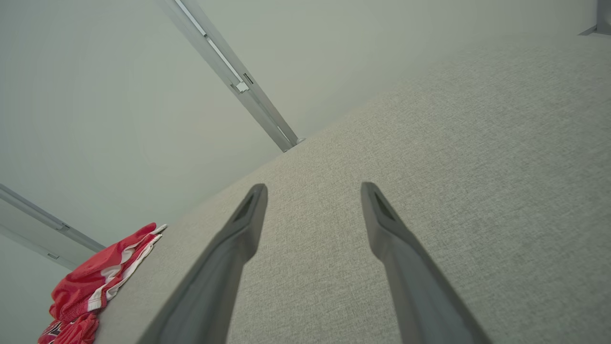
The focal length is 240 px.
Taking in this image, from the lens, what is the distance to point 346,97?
682mm

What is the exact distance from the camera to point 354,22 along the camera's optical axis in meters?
0.57

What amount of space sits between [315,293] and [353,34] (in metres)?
0.61

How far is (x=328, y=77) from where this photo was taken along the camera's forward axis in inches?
25.43

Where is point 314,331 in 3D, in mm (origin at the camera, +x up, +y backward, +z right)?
(-128, -185, 8)

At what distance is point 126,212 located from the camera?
0.85 meters

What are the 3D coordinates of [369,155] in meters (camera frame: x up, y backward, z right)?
(0.019, -0.291, 0.080)

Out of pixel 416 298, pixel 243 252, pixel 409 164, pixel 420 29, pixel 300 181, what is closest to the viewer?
pixel 416 298

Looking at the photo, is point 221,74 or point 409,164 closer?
point 409,164

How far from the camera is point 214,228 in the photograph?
0.38 m

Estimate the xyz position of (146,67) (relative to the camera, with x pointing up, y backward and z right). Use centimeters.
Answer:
(26.8, -58.8, -40.7)

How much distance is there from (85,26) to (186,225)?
53.9 centimetres

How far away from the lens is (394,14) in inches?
22.39

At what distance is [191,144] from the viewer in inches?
28.25

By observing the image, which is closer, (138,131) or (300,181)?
(300,181)

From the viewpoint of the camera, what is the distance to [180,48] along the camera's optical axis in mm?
572

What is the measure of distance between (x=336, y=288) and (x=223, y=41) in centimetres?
60.6

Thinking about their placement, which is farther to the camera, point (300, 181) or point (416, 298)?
point (300, 181)

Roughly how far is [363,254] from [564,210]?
14.3 centimetres

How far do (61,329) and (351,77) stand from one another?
827mm

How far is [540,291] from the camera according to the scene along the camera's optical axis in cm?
13.1

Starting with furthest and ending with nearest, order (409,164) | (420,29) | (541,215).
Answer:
(420,29) → (409,164) → (541,215)

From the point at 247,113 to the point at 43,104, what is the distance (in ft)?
1.85
